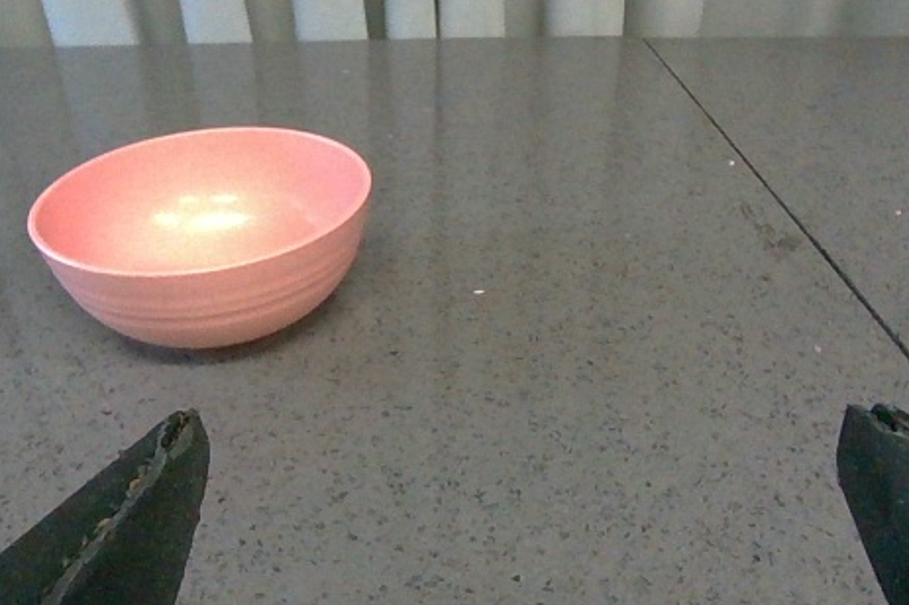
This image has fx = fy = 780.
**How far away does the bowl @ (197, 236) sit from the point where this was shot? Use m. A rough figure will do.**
0.39

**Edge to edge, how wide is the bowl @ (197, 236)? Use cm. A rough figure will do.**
12

